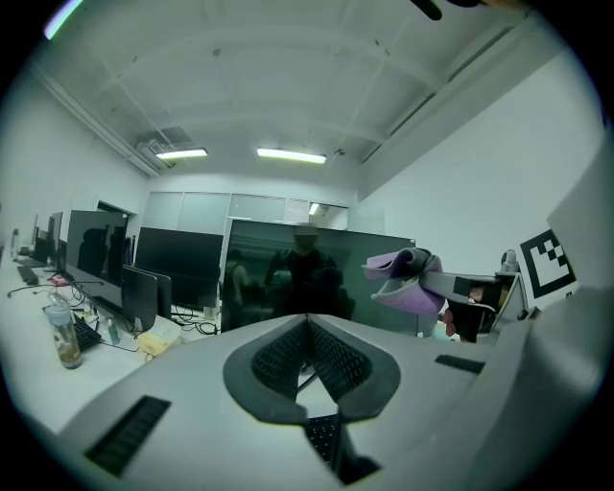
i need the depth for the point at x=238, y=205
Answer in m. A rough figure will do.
2.93 m

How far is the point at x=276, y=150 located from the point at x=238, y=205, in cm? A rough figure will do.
144 cm

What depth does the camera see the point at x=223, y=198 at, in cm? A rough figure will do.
287 cm

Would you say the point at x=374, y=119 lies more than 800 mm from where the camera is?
yes

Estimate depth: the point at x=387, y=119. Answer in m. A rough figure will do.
1.98 m

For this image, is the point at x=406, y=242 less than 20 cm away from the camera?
no

